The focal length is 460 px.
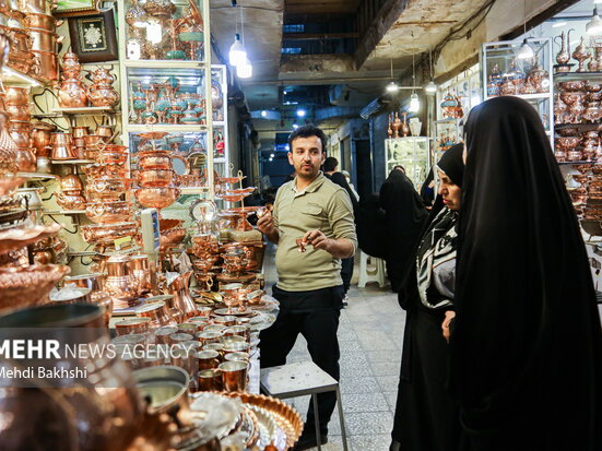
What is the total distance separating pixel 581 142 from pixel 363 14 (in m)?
4.32

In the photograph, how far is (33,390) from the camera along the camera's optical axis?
48cm

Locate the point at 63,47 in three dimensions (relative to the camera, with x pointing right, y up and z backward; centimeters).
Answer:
(-208, 156, -397)

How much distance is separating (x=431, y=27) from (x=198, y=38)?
3.82 metres

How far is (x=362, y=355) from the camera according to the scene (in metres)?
4.08

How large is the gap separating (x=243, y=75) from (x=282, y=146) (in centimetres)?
2159

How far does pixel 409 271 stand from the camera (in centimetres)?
208

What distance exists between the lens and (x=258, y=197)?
47.1ft

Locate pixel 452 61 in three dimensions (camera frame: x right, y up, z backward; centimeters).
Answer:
(216, 233, -653)

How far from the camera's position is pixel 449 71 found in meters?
6.71

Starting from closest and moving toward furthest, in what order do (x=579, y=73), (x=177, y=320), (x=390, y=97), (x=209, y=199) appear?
(x=177, y=320)
(x=209, y=199)
(x=579, y=73)
(x=390, y=97)

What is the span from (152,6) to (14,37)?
100 cm

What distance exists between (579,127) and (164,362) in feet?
19.2

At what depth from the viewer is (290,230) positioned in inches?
104

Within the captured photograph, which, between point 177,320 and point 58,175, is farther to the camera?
point 58,175

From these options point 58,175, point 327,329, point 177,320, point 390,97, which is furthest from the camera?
point 390,97

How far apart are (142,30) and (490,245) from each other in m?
3.01

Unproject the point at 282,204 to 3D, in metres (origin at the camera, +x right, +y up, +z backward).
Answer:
(-0.11, 0.12, -2.73)

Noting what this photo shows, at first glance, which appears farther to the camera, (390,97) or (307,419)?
(390,97)

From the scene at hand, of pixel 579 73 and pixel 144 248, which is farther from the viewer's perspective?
pixel 579 73

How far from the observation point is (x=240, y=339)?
162cm

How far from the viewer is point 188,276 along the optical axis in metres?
2.14

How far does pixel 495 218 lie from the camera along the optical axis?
1357 mm
